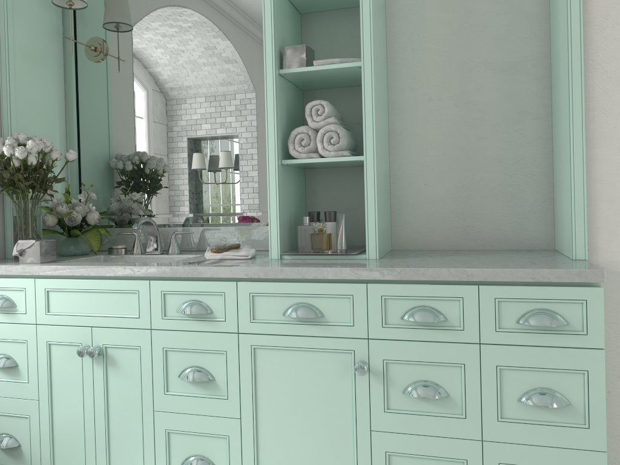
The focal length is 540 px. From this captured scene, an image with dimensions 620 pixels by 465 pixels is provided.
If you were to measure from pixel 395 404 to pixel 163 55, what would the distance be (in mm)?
2243

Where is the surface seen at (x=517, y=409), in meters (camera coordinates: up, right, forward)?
(-0.71, 0.74, 1.91)

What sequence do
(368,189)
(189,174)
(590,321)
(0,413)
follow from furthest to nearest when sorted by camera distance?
(189,174)
(0,413)
(368,189)
(590,321)

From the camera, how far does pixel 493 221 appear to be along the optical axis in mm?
2593

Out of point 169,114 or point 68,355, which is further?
point 169,114

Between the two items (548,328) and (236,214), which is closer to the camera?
(548,328)

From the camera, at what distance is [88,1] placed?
3197mm

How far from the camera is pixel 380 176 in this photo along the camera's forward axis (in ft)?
7.94

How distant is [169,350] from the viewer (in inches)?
89.9

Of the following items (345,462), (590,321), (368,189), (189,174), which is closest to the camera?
(590,321)

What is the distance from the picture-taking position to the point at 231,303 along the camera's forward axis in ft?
7.20

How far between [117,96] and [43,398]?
66.2 inches

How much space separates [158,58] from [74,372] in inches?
68.5

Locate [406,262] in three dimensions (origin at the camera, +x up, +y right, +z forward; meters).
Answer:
(-0.21, 0.39, 2.18)

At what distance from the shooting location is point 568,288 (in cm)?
185

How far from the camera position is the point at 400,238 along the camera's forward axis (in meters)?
2.72

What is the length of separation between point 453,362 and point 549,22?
165cm

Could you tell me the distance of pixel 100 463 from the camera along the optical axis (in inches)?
93.8

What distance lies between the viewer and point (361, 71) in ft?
8.10

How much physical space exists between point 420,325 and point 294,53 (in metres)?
1.32

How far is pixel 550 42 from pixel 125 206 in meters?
2.42

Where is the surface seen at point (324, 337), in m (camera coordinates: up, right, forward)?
(-0.50, 0.06, 2.09)

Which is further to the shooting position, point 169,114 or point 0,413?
point 169,114
